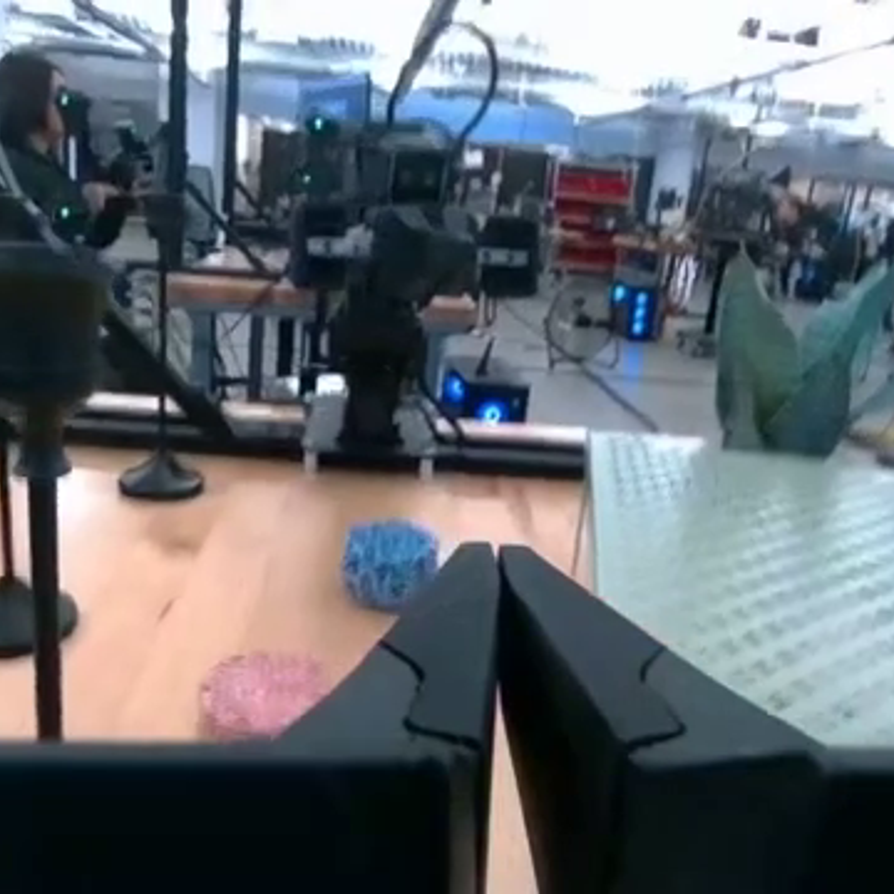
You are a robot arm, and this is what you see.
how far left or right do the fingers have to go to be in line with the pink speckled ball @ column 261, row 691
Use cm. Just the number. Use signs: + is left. 8.2
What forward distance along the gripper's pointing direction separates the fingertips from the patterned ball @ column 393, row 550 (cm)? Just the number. 35.2
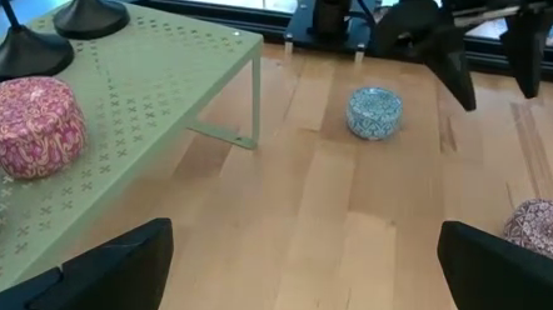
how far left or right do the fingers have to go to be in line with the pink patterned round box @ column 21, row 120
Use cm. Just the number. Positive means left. 14.5
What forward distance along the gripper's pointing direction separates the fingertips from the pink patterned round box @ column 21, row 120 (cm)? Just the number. 11.9
